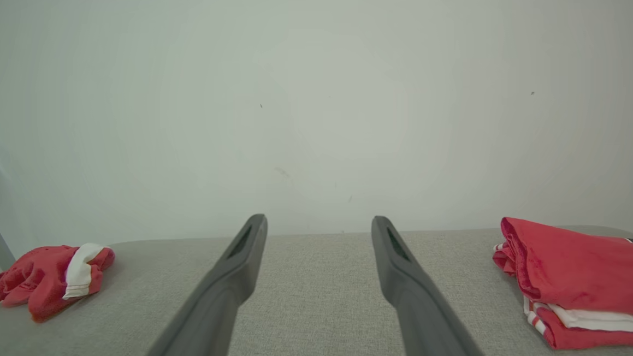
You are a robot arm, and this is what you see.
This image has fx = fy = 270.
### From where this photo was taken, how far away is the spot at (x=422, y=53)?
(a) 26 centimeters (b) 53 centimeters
(b) 53 centimeters

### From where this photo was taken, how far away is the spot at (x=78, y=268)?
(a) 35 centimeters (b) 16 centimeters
(a) 35 centimeters

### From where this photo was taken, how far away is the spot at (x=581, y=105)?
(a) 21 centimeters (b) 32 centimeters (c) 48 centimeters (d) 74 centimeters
(c) 48 centimeters

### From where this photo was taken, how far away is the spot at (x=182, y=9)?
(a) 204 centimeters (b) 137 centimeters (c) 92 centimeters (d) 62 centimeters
(d) 62 centimeters

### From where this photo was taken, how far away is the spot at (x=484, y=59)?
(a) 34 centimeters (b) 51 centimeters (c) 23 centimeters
(b) 51 centimeters

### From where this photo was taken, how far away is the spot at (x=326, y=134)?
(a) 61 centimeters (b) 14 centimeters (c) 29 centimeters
(a) 61 centimeters

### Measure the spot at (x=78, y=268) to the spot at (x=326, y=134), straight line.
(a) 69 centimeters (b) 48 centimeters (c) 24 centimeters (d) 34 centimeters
(b) 48 centimeters

